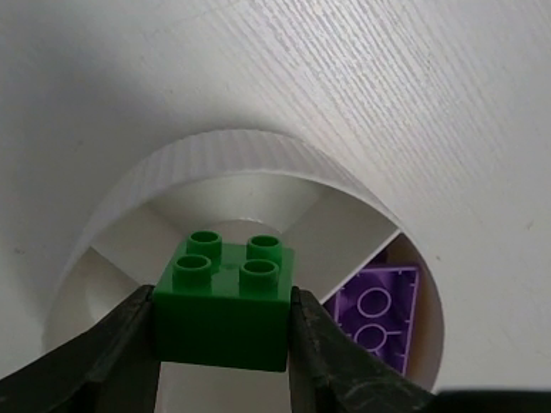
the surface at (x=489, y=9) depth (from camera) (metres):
0.267
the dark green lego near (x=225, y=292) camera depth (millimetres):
131
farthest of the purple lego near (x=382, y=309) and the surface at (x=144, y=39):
surface at (x=144, y=39)
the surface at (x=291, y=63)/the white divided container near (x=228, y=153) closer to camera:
white divided container near (x=228, y=153)
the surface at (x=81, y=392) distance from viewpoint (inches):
3.0
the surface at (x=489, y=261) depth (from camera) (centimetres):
31.2
